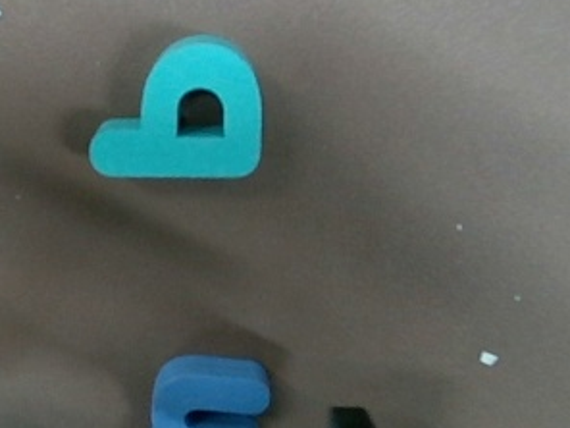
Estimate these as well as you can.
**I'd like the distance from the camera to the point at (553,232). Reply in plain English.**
I'd estimate 0.16 metres.

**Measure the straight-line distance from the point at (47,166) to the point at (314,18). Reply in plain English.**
approx 0.06 metres

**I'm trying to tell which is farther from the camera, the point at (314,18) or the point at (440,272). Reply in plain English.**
The point at (440,272), I'd say.

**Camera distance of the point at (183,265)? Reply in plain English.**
It's roughly 0.15 metres from the lens.

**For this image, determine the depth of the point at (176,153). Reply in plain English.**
I'd say 0.14 metres.

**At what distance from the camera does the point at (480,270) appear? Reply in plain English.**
Close to 0.16 metres.

